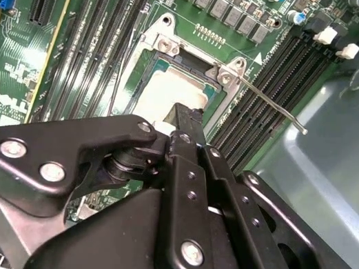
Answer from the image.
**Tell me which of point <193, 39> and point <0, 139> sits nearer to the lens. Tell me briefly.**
Point <0, 139>, by the look of it.

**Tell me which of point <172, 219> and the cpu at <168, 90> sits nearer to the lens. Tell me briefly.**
Point <172, 219>, by the look of it.

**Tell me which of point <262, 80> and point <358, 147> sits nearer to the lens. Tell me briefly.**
Point <358, 147>, by the look of it.

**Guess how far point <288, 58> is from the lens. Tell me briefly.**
Estimated at 18.5 centimetres.

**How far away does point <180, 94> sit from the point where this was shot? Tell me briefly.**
18.4 centimetres from the camera.

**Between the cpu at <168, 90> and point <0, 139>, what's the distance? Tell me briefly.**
12.5 centimetres

